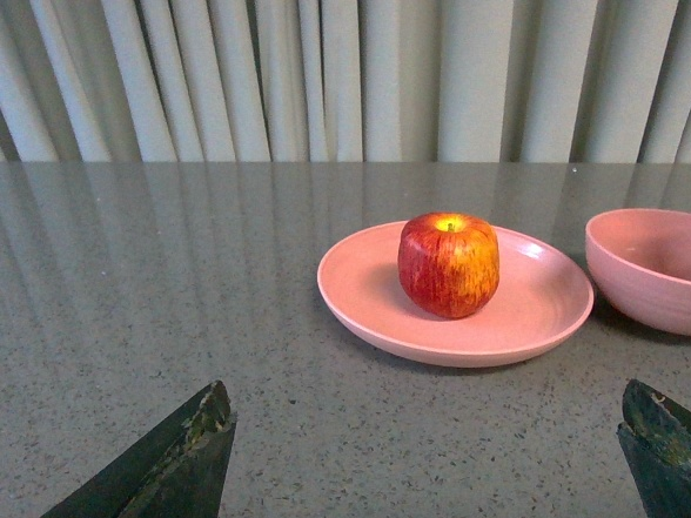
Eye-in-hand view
Determine the axial distance between the fingertips and the bowl located at (670, 295). Use meters.
0.167 metres.
Check: the bowl located at (670, 295) lies to the left of the end effector?
No.
